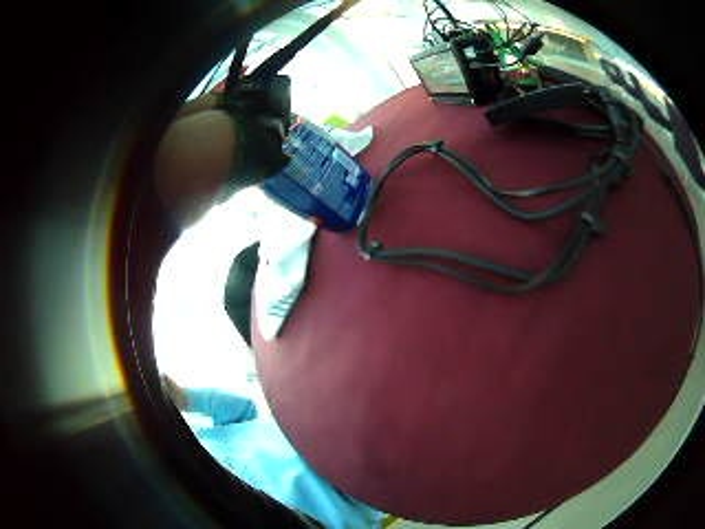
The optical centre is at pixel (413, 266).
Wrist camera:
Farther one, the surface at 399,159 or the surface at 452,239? Of the surface at 399,159 and the surface at 452,239, the one sitting further away is the surface at 399,159.
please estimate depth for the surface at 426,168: The camera is separated from the surface at 426,168 by 16 cm.
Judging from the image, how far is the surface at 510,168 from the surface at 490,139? distance from the surface at 510,168 to the surface at 490,139 is roughly 5 cm
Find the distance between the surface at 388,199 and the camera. In camera coordinates, the surface at 388,199 has a depth of 17 cm.
